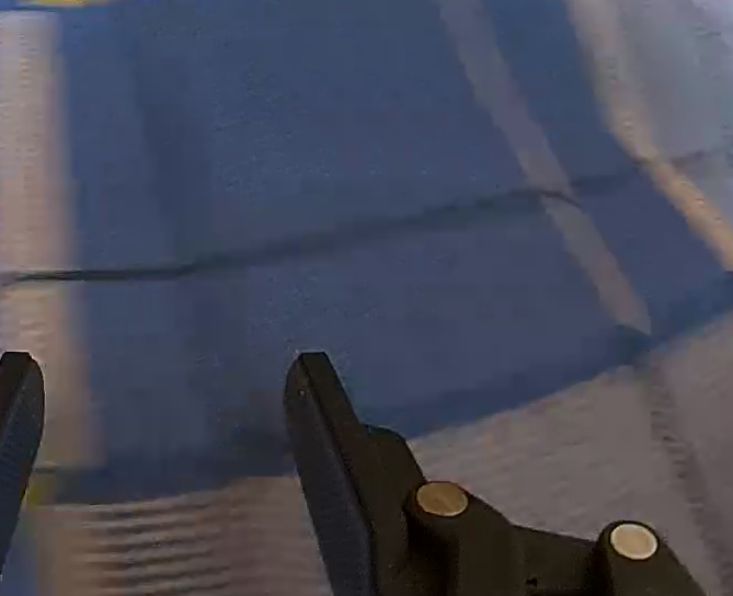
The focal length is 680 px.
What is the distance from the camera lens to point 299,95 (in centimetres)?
17.5

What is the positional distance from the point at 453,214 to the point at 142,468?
0.094 metres

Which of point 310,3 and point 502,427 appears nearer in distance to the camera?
point 502,427

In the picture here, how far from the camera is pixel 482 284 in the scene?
0.157 meters

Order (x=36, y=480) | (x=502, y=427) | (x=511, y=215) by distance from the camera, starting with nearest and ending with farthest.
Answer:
(x=36, y=480), (x=502, y=427), (x=511, y=215)

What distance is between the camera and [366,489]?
86 millimetres

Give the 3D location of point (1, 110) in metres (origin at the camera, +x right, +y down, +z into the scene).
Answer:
(-0.096, -0.049, 0.156)

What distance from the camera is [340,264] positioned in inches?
6.02

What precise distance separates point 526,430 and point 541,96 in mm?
99

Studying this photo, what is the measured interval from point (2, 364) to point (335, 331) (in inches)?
2.73

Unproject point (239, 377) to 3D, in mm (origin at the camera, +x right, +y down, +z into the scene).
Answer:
(-25, 16, 135)

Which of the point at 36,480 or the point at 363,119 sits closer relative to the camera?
the point at 36,480

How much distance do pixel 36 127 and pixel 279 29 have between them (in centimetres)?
7.6

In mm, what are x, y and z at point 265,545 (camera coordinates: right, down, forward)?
(-16, 46, 119)

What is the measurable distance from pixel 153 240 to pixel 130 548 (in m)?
0.069

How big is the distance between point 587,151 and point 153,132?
0.400 feet

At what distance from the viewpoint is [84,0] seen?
182 millimetres

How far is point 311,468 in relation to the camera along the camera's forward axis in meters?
0.101

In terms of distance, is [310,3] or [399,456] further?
[310,3]

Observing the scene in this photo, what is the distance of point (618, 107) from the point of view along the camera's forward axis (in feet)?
0.634

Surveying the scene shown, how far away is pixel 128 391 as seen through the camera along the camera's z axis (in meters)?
0.128

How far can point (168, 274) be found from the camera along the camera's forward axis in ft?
0.469

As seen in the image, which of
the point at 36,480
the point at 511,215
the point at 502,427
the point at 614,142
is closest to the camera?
the point at 36,480
